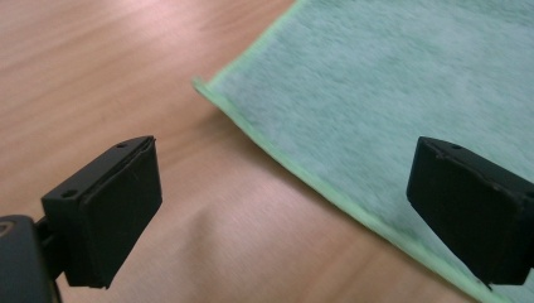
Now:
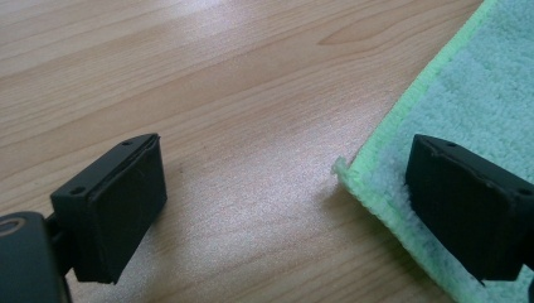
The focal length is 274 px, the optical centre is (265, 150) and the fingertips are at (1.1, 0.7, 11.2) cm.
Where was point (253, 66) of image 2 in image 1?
[156, 50]
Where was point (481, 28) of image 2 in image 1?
[307, 2]
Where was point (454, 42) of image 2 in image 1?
[286, 14]
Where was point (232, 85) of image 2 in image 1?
[139, 63]
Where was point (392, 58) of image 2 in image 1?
[249, 31]
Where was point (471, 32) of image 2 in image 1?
[300, 6]
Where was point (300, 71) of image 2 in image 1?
[185, 48]
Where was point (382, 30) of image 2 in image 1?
[244, 15]
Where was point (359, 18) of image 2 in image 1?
[228, 9]
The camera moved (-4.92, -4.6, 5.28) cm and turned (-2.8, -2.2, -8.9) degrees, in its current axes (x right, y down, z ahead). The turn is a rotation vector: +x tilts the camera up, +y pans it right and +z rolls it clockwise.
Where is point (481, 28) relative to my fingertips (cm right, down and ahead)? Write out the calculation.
In image 1: (307, 2)
Lens distortion: small
Without the rotation = (307, 2) rotated by (2.8, 2.2, 8.9) degrees = (343, -8)
Parallax in x = 343 - 481 = -138 px
Pixels from centre = 343 - 265 = 78 px
Depth = (focal length · move right - pixels from centre · move ahead) / parallax = (274 · (-4.92) - 78 · 5.28) / (-138) = (-1348.08 - 411.84) / (-138) = -1759.92 / (-138) = 12.8 cm
Right of the camera = (x - centre x) · depth / focal length = (481 - 265) · 12.8 / 274 = 10.1 cm
Down from the camera = (y - centre y) · depth / focal length = (28 - 150) · 12.8 / 274 = -5.7 cm
From the fingertips = (right, down, depth) - fingertips = (10.1, -5.7, 12.8) - (1.1, 0.7, 11.2) = (9.0, -6.4, 1.6) cm
Between the fingers? no
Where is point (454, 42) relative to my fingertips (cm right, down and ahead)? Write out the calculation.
In image 1: (286, 14)
Lens distortion: small
Without the rotation = (286, 14) rotated by (2.8, 2.2, 8.9) degrees = (320, 2)
Parallax in x = 320 - 454 = -134 px
Pixels from centre = 320 - 265 = 55 px
Depth = (focal length · move right - pixels from centre · move ahead) / parallax = (274 · (-4.92) - 55 · 5.28) / (-134) = (-1348.08 - 290.4) / (-134) = -1638.48 / (-134) = 12.2 cm
Right of the camera = (x - centre x) · depth / focal length = (454 - 265) · 12.2 / 274 = 8.4 cm
Down from the camera = (y - centre y) · depth / focal length = (42 - 150) · 12.2 / 274 = -4.8 cm
From the fingertips = (right, down, depth) - fingertips = (8.4, -4.8, 12.2) - (1.1, 0.7, 11.2) = (7.3, -5.5, 1.0) cm
Between the fingers? no
